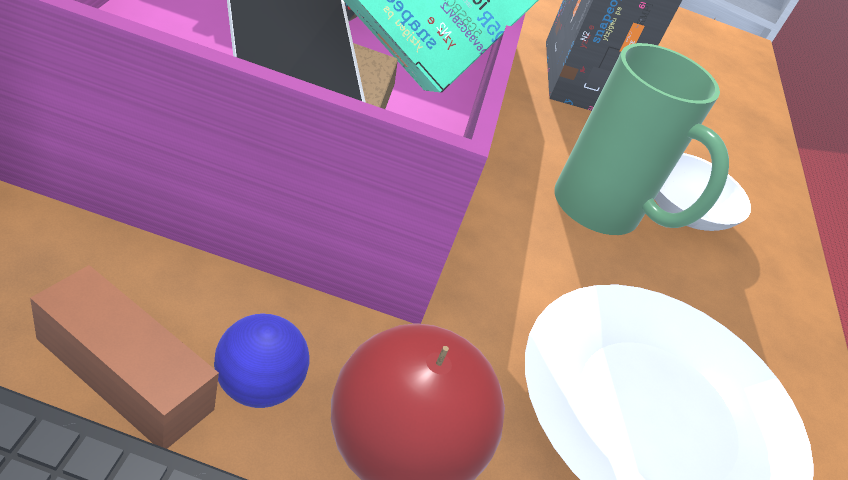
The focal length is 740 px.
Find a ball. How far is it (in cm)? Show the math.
Location: (261, 360)
Edge pixels: (214, 361), (308, 361)
Size in the image = 308 - 214 = 94 px
Actual size ≈ 4.1 cm
Depth = focal length × actual size / size in the image = 740 × 4.1 / 94 = 32.3 cm
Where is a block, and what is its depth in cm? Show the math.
Location: (125, 356)
Edge pixels: (50, 286), (200, 420)
Size in the image = √((200 - 50)² + (420 - 286)²) = 201 px
Actual size ≈ 8.9 cm
Depth = focal length × actual size / size in the image = 740 × 8.9 / 201 = 32.8 cm
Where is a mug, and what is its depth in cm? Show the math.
Location: (642, 143)
Edge pixels: (615, 234), (699, 65)
Size in the image = √((699 - 615)² + (234 - 65)²) = 189 px
Actual size ≈ 12.2 cm
Depth = focal length × actual size / size in the image = 740 × 12.2 / 189 = 47.8 cm
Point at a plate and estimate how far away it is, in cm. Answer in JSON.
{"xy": [658, 392], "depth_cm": 41.5}
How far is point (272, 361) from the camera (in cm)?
32.3
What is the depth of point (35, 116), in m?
0.371
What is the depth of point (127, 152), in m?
0.373
